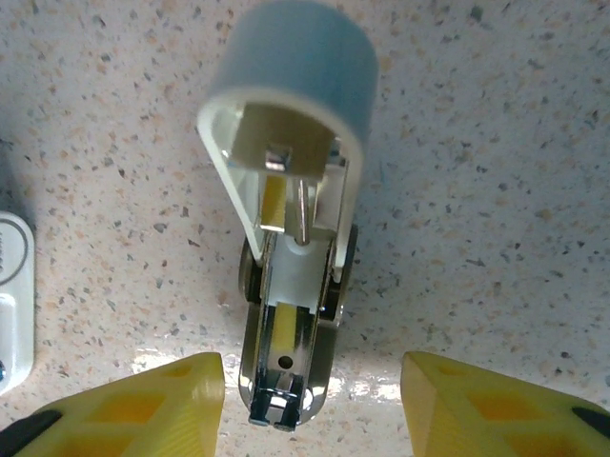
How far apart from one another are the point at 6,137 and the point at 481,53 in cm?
15.0

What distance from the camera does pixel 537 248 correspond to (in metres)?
0.106

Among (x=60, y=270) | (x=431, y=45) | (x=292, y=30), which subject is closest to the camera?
(x=292, y=30)

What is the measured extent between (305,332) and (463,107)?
0.076 m

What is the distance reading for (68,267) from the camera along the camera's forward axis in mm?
125

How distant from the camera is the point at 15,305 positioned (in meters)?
0.120

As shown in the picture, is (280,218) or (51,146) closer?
(280,218)

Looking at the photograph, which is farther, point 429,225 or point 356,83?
point 429,225

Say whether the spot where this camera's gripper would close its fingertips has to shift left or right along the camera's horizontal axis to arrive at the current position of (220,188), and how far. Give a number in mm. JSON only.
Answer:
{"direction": "left", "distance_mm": 28}

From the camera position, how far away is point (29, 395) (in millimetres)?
134

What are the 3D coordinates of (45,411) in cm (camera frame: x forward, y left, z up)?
(6.3, 4.5, -3.1)

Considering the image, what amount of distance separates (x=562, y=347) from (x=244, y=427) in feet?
0.336

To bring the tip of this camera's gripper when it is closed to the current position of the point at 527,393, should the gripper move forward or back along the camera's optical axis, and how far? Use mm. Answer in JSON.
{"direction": "back", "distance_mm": 25}

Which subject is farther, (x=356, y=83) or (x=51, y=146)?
(x=51, y=146)

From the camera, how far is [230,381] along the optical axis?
12.3 cm

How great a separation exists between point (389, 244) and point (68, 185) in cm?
10.5

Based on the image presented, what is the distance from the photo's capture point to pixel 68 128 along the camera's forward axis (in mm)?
119

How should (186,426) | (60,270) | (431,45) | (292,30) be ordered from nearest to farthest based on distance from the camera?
(292,30), (186,426), (431,45), (60,270)

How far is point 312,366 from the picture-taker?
0.337 feet

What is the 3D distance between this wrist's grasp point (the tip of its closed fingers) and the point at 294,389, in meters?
0.014

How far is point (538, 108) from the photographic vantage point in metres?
0.101

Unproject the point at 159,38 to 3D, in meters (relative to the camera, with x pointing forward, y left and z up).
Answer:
(0.111, 0.044, 0.059)

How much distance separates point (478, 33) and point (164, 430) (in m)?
0.118

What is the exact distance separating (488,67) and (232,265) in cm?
9.3

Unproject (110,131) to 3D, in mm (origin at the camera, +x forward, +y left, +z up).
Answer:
(117, 62, 32)

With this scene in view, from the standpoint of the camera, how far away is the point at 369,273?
0.369ft

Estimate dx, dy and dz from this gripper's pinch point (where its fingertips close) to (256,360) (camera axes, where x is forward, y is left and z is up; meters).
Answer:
(0.009, 0.015, -0.001)
